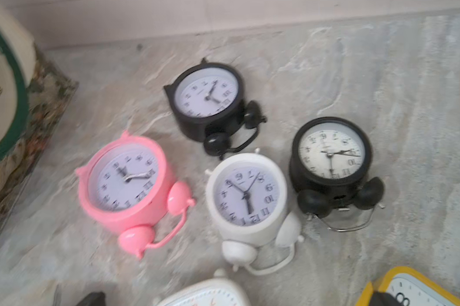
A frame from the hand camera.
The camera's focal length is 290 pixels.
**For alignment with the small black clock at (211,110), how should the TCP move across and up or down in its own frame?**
0.041 meters to the left and 0.062 meters down

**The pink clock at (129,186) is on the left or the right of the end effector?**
left

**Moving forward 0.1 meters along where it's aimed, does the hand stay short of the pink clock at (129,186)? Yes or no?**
yes

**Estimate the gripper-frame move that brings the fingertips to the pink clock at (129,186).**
0.133 meters to the left, 0.119 meters down and 0.222 meters forward

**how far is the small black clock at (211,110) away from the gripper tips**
0.315 meters

